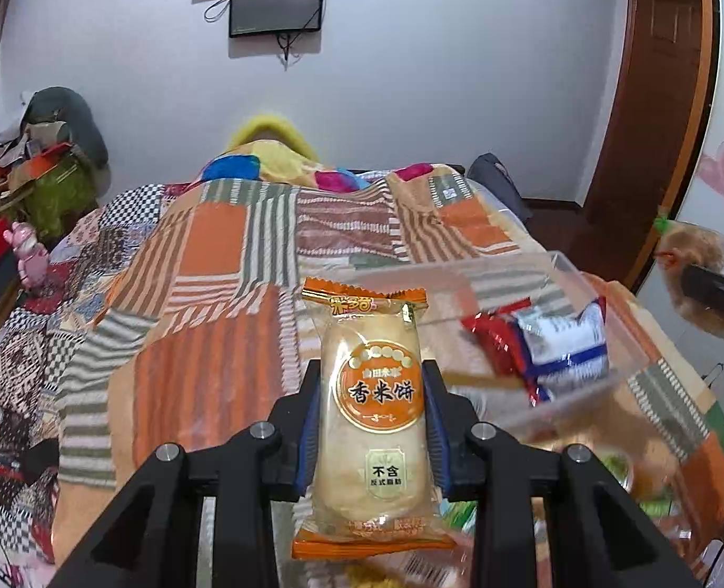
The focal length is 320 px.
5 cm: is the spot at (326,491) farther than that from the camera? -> yes
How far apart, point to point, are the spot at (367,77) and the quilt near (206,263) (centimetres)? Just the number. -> 123.2
